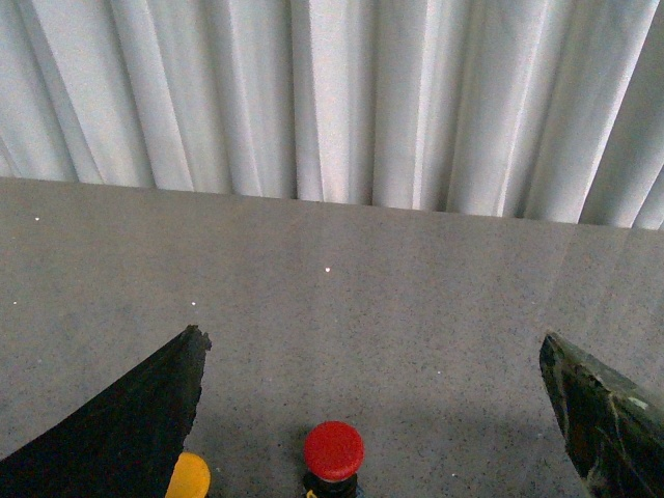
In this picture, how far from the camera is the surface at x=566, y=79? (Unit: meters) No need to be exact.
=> 0.56 m
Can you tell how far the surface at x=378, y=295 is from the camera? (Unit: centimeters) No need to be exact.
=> 51 cm
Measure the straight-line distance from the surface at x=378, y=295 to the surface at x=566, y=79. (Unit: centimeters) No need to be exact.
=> 40 cm
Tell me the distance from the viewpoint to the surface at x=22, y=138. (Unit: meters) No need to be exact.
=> 0.75 m
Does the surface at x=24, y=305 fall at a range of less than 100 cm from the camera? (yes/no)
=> yes
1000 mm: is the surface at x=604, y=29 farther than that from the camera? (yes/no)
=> no
